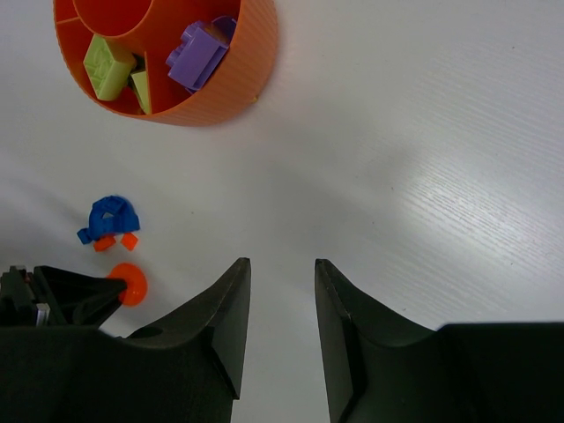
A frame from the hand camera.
How far away does the spot at pixel (131, 255) sit from the point where this was shot? Answer in centimetres.

36.7

The tray at (225, 101) further away than the spot at pixel (206, 270)?

no

Give the depth of the spot at pixel (309, 202) relative to the camera. Answer in centimetres.

30.4

Estimate how far from the lens the spot at pixel (535, 196) is. Answer in centimetres.

25.4

